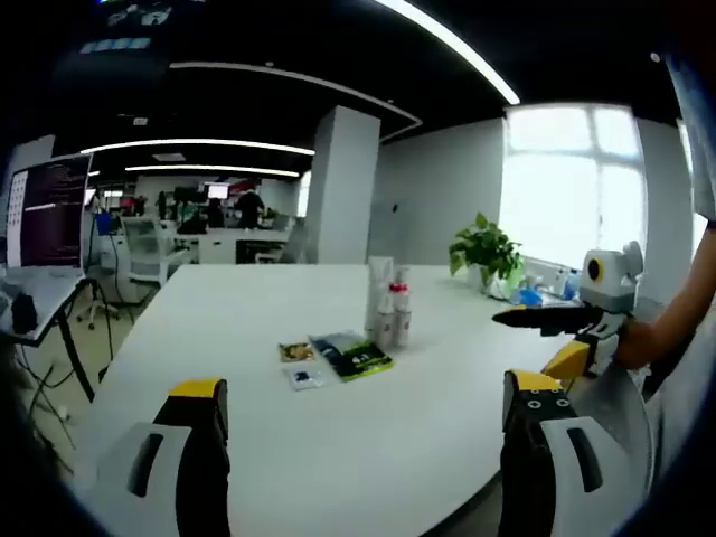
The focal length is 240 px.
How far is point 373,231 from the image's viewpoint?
4.091 meters

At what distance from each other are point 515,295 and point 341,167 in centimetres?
261.9

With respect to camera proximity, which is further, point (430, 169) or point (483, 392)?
point (430, 169)

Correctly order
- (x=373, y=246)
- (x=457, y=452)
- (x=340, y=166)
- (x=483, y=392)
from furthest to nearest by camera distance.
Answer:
1. (x=373, y=246)
2. (x=340, y=166)
3. (x=483, y=392)
4. (x=457, y=452)

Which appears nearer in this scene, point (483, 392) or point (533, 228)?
point (483, 392)

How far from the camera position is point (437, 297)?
0.912 meters

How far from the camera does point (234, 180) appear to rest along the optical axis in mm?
5322

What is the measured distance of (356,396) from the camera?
1.064 ft

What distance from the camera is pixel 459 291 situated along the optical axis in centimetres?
105.0

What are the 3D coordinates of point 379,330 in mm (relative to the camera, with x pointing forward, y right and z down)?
(464, 35, 124)

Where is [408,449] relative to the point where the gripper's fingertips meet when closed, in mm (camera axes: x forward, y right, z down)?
(102, 60, 171)

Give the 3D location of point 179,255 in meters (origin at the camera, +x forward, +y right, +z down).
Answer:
(1.534, -1.508, -0.108)

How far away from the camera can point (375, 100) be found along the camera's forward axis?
2.585 metres

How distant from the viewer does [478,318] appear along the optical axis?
2.327 ft

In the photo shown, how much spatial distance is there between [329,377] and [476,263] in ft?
3.182

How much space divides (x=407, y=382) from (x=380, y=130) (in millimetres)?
4298

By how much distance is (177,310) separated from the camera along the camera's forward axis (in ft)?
1.554

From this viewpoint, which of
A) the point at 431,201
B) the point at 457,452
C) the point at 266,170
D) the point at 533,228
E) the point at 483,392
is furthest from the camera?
the point at 266,170

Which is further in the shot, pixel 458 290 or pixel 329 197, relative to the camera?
pixel 329 197

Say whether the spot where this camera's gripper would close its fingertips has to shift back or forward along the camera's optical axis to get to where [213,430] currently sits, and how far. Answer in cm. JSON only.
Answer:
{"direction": "back", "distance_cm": 6.7}

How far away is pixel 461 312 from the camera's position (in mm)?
756

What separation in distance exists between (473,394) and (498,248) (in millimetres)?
926

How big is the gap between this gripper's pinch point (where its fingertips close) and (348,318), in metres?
0.502

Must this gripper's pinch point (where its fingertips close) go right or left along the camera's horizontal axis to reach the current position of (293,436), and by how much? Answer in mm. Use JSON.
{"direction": "left", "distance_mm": 81}

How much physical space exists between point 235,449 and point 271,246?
2662mm

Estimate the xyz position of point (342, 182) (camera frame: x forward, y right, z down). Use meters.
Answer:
(2.911, -0.250, -1.101)

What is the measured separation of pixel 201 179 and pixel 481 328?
6.732 meters
